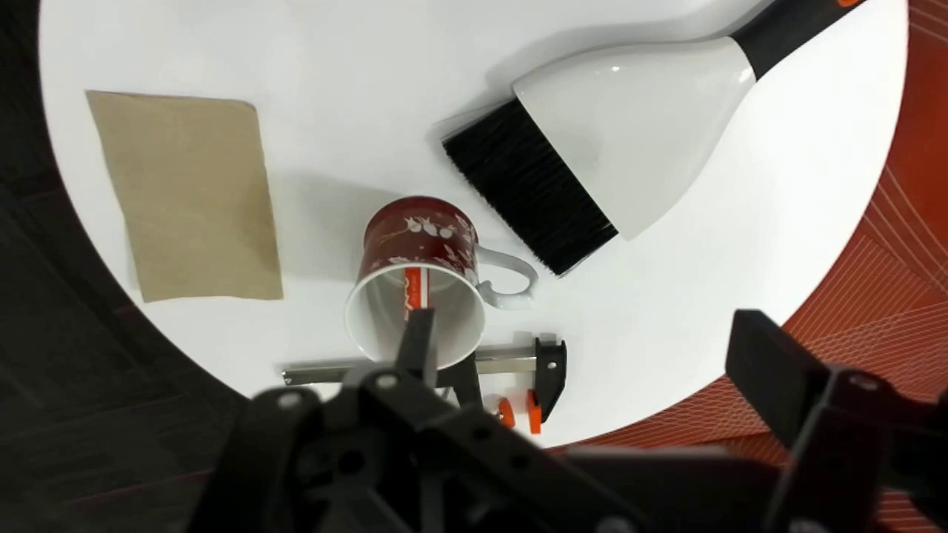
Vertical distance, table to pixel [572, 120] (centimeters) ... 2.6
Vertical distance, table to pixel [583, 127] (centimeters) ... 2.6
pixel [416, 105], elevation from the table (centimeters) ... 0.0
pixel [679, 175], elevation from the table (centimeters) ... 2.5
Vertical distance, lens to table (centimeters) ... 36.9
